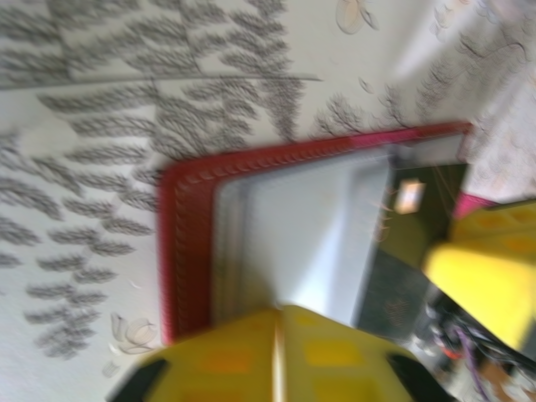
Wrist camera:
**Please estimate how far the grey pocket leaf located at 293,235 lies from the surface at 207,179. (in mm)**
around 33 mm

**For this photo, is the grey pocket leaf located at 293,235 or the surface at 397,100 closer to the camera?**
the grey pocket leaf located at 293,235

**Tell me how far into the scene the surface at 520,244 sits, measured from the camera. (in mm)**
around 117 mm

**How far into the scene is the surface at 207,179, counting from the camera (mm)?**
around 63 mm

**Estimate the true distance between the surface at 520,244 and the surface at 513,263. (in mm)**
around 14 mm

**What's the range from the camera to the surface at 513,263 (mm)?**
around 108 mm

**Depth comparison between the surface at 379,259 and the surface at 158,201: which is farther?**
the surface at 379,259

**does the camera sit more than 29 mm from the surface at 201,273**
yes

